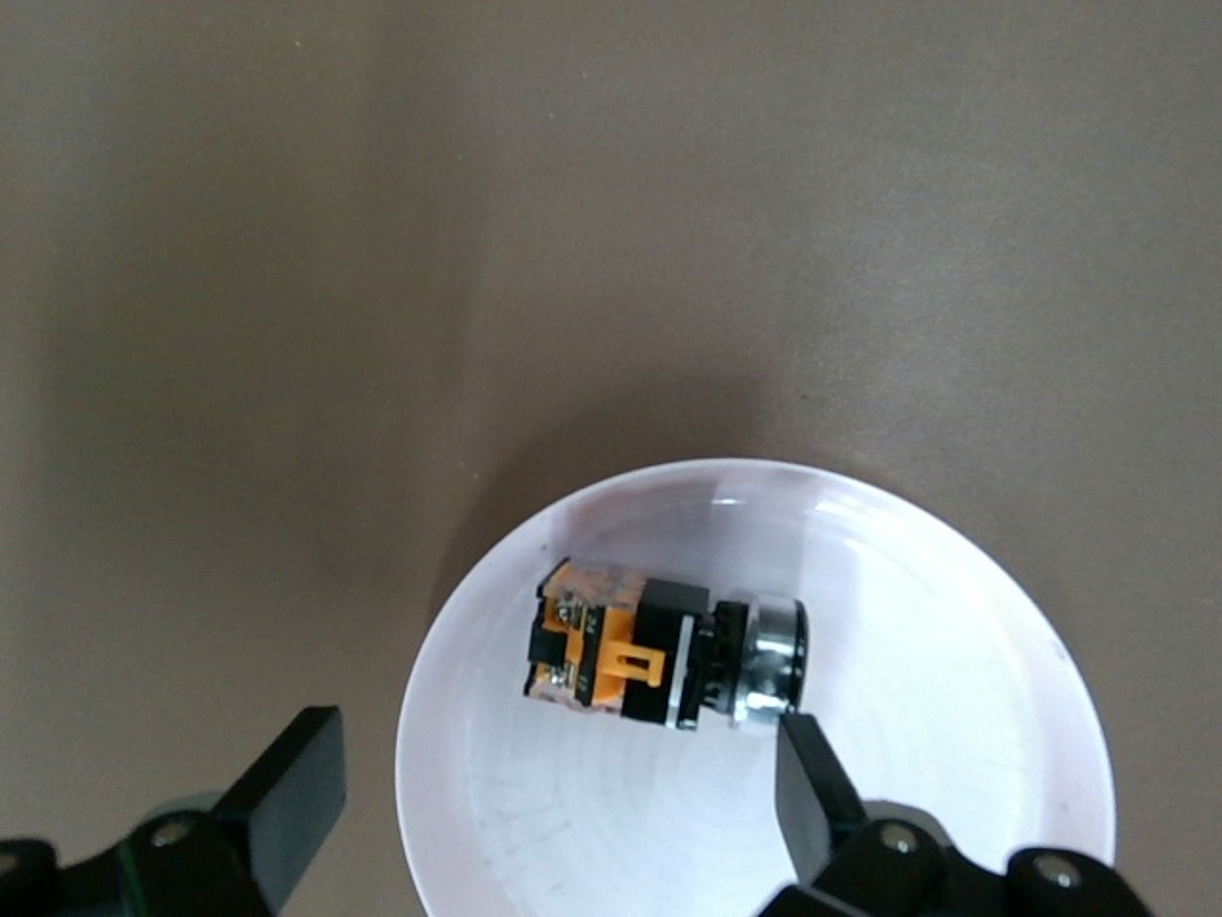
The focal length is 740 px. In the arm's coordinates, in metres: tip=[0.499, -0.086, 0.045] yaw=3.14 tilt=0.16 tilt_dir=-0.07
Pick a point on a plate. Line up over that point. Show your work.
Plate: at (955, 803)
Going straight down, the gripper lands at: (580, 702)
Error right in the image ~ 0.097 m
Error up in the image ~ -0.038 m
Image right, in the arm's axes = (cos(yaw), sin(yaw)) = (cos(3.14), sin(3.14)) = (-1.000, 0.002)
Image up, in the arm's axes = (-sin(yaw), cos(yaw)) = (-0.002, -1.000)
Move = error right * image right + error up * image up = 0.097 * (-1.000, 0.002) + (-0.038) * (-0.002, -1.000) = (-0.097, 0.038) m
New position = tip + move = (0.499, -0.086) + (-0.097, 0.038) = (0.402, -0.048) m
Length of the move = sqrt((-0.097)**2 + 0.038**2) = 0.104 m
Lined up before the move (within 0.02 m)? 0.104 >= 0.02, so no
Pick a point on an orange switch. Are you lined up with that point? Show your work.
Orange switch: at (661, 658)
Going straight down, the gripper lands at: (580, 702)
Error right in the image ~ 0.020 m
Error up in the image ~ 0.011 m
Image right, in the arm's axes = (cos(yaw), sin(yaw)) = (cos(3.14), sin(3.14)) = (-1.000, 0.002)
Image up, in the arm's axes = (-sin(yaw), cos(yaw)) = (-0.002, -1.000)
Move = error right * image right + error up * image up = 0.020 * (-1.000, 0.002) + 0.011 * (-0.002, -1.000) = (-0.020, -0.011) m
New position = tip + move = (0.499, -0.086) + (-0.020, -0.011) = (0.479, -0.097) m
Length of the move = sqrt((-0.020)**2 + (-0.011)**2) = 0.023 m
Lined up (within 0.02 m)? 0.023 >= 0.02, so no
